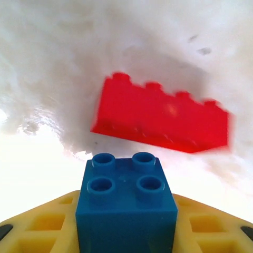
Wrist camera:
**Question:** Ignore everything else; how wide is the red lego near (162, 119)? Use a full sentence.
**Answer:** The span of the red lego near (162, 119) from edge to edge is 2.7 centimetres.

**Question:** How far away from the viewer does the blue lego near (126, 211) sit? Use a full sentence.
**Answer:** The depth at the blue lego near (126, 211) is 6.3 centimetres.

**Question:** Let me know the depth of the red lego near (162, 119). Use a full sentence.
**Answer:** In camera coordinates, the red lego near (162, 119) has a depth of 9.2 centimetres.

